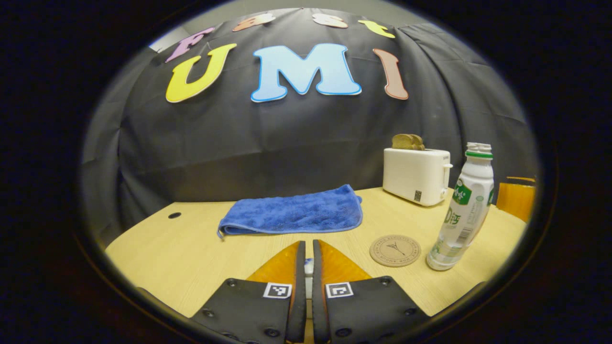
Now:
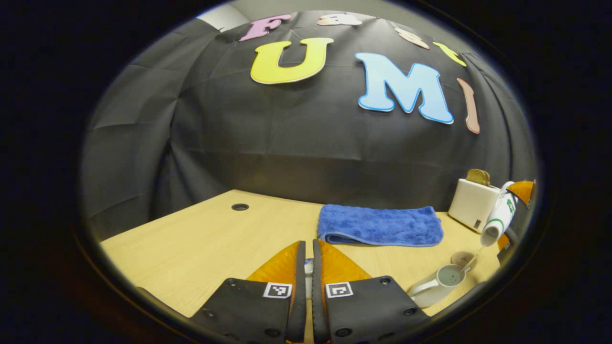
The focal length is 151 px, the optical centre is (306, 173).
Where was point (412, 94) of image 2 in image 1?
[308, 75]
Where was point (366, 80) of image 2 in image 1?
[259, 74]
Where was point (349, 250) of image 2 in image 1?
[247, 240]
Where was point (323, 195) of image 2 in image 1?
[242, 192]
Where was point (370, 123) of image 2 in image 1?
[265, 115]
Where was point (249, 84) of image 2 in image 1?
[166, 105]
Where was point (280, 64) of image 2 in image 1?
[187, 80]
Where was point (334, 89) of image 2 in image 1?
[232, 91]
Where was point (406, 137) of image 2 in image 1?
[305, 119]
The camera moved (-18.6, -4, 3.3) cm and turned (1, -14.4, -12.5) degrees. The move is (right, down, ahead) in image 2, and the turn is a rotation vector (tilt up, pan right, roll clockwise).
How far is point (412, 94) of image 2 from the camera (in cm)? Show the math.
Match in image 1: (308, 75)
Lens distortion: too large to triangulate
Depth ≈ 37.5 cm
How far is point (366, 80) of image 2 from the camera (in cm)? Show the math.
Match in image 1: (259, 74)
Lens distortion: too large to triangulate
Depth ≈ 42.3 cm
